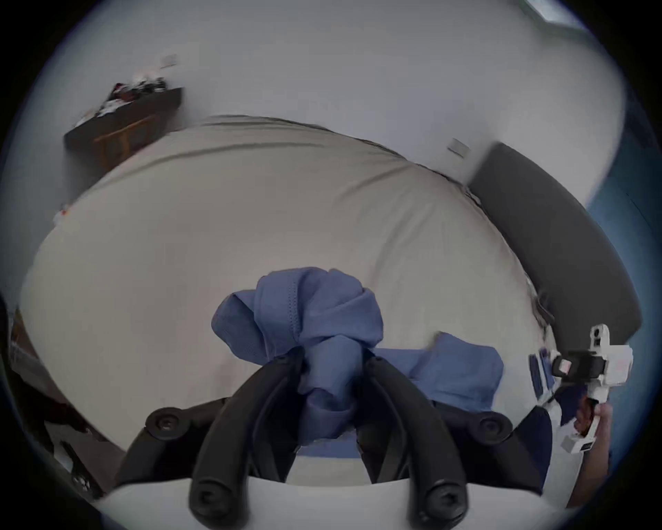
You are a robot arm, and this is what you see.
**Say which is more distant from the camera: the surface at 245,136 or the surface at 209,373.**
The surface at 245,136.

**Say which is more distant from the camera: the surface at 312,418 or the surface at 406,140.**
The surface at 406,140.

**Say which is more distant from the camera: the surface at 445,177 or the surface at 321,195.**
The surface at 445,177.

